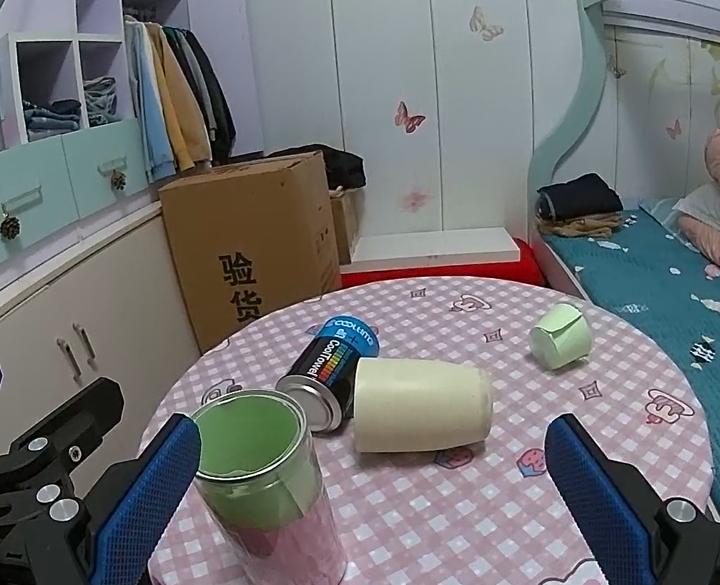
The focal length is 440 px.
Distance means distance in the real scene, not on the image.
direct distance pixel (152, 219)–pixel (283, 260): 42.2cm.
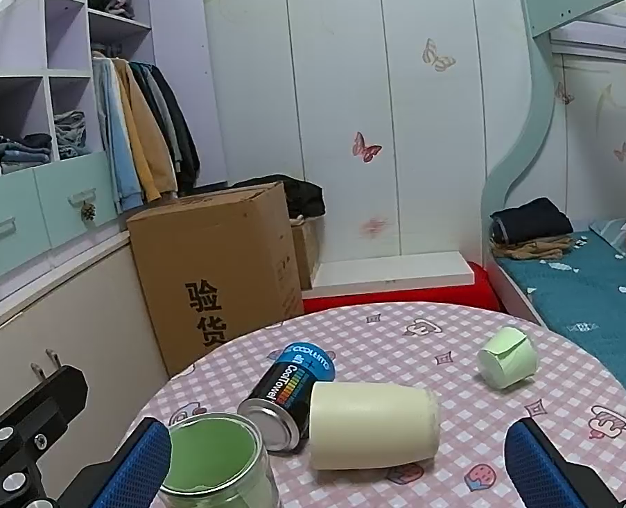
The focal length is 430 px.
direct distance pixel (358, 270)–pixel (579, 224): 108.0cm.
